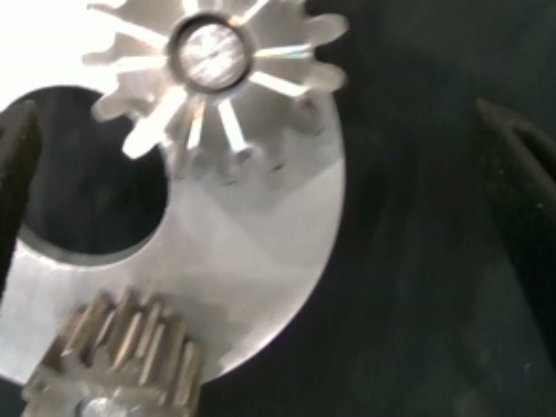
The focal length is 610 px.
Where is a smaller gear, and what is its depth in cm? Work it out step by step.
Pixel: (110, 393)
Edge pixels: (33, 376), (200, 384)
Size in pixels = sqrt((200 - 33)**2 + (384 - 376)**2) = 167 px
Actual size ~ 4.4 cm
Depth = focal length * actual size / size in pixels = 610 * 4.4 / 167 = 16.1 cm
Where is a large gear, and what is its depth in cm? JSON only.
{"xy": [223, 80], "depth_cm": 11.3}
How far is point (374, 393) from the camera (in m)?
0.176
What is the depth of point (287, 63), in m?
0.110
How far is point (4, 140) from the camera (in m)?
0.113
